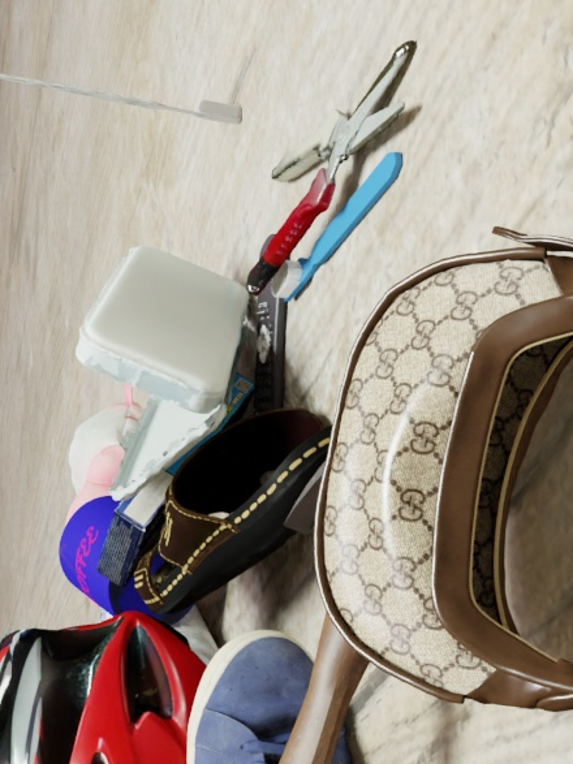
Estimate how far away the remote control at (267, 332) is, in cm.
78.2
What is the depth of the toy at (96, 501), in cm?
105.6
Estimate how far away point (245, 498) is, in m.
0.664
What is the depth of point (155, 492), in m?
0.798
